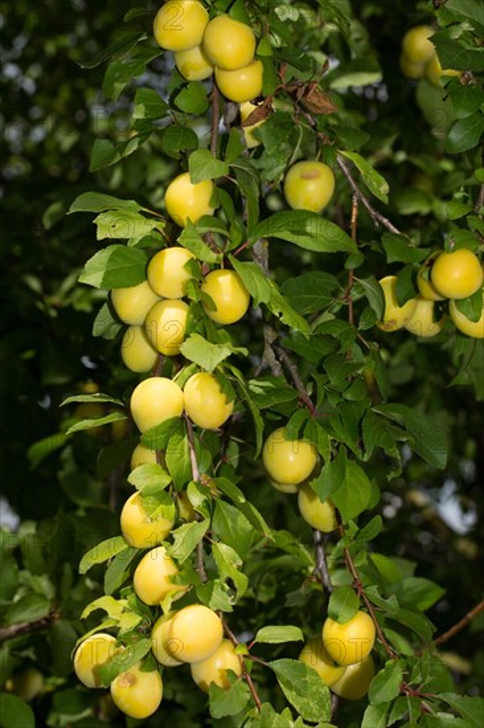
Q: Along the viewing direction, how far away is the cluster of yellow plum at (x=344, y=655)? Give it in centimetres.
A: Approximately 79.7 centimetres.
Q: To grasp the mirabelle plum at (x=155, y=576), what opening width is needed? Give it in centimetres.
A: Approximately 2.8 centimetres.
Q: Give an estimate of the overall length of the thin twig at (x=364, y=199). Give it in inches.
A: Approximately 2.2 inches.
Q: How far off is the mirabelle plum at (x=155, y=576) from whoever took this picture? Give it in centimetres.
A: Approximately 73.3 centimetres.
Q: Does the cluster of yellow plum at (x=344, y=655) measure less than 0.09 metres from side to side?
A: Yes.
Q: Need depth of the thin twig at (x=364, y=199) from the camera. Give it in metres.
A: Approximately 0.875 metres.
